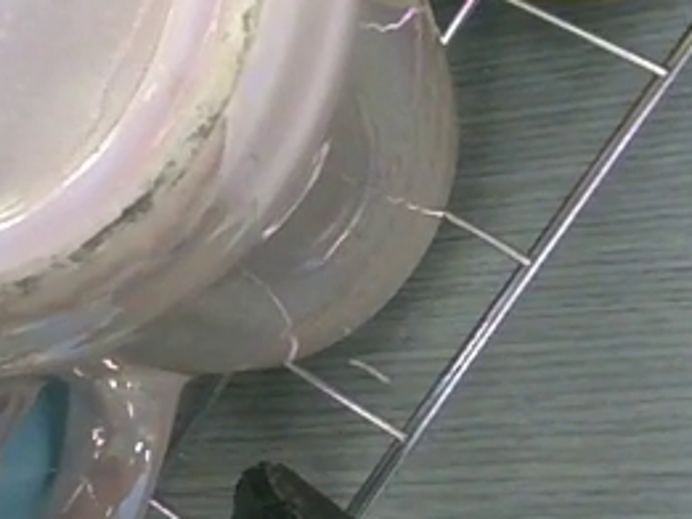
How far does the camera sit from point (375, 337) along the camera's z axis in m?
0.270

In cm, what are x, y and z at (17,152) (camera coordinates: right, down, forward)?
(-3.0, -1.0, 10.2)

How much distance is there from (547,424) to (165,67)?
0.588 feet

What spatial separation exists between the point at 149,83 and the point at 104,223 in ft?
0.043

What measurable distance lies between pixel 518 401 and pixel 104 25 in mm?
179

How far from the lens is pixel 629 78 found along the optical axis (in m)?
0.266

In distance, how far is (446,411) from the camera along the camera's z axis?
0.267 m

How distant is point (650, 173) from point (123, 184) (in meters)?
0.182

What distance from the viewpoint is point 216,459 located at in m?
0.273

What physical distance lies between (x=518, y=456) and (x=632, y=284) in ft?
0.142

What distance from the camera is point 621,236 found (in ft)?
0.867

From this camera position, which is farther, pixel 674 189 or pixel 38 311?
pixel 674 189

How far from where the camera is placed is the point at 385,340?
0.269 m

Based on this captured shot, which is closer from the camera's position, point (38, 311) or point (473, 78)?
point (38, 311)

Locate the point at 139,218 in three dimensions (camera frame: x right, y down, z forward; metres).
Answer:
(-0.018, -0.004, 0.101)

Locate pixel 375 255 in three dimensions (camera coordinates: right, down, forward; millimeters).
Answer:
(3, 0, 176)

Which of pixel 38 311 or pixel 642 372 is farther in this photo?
pixel 642 372

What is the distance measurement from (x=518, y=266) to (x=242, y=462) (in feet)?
0.249

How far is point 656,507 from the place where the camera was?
0.850 ft

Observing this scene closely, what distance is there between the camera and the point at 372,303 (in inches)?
8.10

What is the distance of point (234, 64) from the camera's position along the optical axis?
4.03 inches
